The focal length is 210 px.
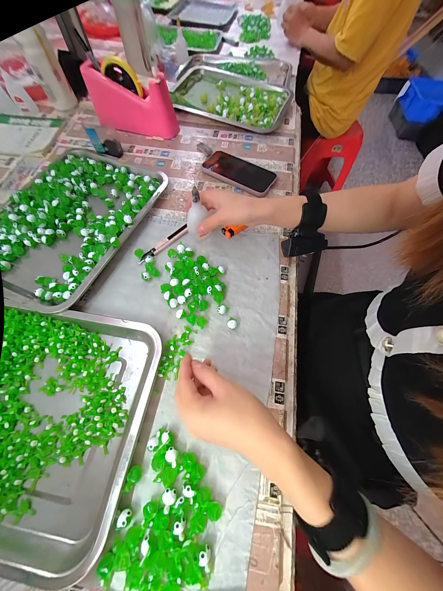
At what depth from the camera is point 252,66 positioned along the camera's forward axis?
0.72 meters

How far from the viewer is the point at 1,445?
25.2 cm

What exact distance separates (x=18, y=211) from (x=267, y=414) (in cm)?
54.1

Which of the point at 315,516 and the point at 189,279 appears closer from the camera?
the point at 315,516

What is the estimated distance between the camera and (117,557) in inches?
8.29

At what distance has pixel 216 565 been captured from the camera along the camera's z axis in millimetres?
214

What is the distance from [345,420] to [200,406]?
0.23 meters

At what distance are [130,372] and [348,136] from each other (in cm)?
141.1

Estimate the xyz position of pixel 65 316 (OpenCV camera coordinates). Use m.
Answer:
(-0.232, 0.031, 0.314)

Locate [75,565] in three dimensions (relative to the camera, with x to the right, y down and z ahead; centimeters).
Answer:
(-14.1, 26.1, 20.4)

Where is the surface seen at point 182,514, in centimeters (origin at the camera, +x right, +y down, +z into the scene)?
(-4.0, 23.0, 22.1)

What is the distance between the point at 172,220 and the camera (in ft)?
1.39

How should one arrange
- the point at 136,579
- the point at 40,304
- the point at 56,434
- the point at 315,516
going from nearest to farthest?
the point at 315,516, the point at 136,579, the point at 56,434, the point at 40,304

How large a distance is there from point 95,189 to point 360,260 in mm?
1413

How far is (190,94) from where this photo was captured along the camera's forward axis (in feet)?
1.99

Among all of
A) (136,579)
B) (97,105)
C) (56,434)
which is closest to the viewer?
(136,579)

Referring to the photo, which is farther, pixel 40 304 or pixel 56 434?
pixel 40 304

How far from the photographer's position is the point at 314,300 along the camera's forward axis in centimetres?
44.4

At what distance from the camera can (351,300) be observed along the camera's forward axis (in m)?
0.40

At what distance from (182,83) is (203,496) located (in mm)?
902

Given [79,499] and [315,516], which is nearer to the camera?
[315,516]

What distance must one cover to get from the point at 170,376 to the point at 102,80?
2.129 feet

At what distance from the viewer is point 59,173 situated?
1.447 ft
